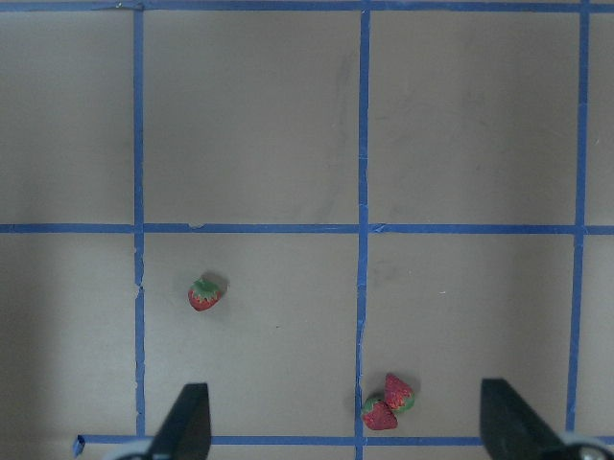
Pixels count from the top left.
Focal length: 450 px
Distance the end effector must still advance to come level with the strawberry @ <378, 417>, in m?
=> Looks like 0.294 m.
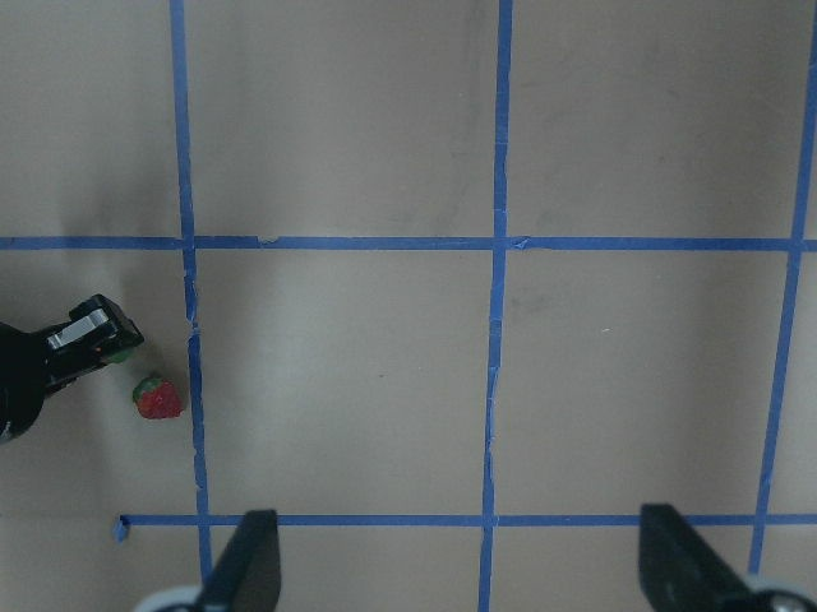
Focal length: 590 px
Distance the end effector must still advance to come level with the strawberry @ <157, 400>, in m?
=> Looks like 0.293 m.
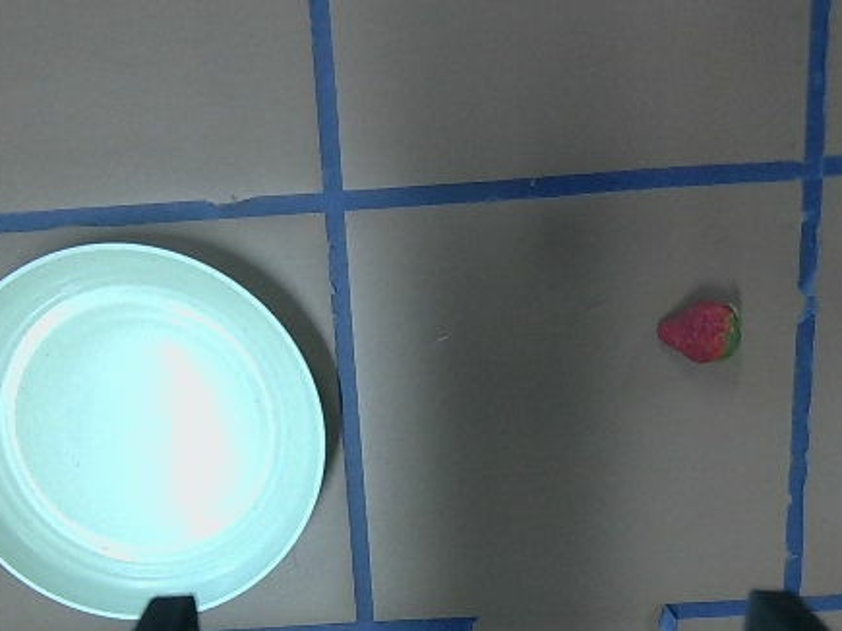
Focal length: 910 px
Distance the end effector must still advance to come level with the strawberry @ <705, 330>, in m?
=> Looks like 0.292 m.
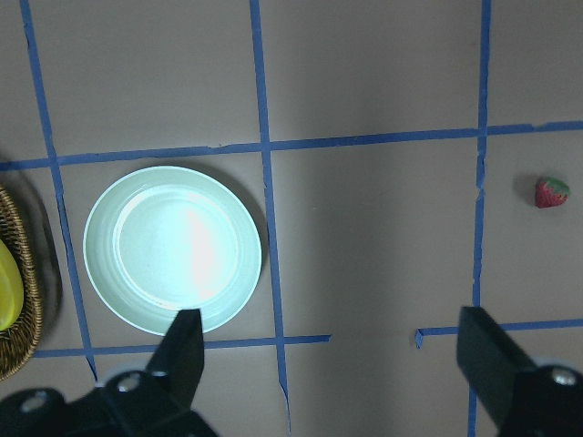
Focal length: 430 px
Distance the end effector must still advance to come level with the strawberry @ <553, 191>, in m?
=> Looks like 0.309 m.
